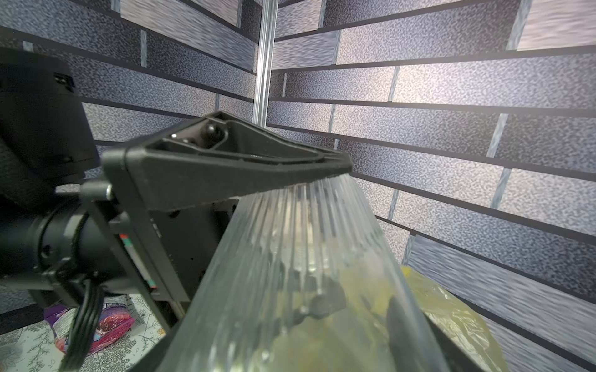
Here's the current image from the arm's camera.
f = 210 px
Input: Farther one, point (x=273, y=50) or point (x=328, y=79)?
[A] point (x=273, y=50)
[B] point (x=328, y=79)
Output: A
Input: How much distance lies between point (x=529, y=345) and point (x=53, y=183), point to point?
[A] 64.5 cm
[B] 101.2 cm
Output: A
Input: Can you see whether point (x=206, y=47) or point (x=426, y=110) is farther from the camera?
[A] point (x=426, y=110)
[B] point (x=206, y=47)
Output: B
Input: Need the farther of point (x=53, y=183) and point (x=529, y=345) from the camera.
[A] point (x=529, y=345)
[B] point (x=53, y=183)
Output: A
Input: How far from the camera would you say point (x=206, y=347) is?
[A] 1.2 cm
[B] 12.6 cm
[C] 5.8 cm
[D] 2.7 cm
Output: C
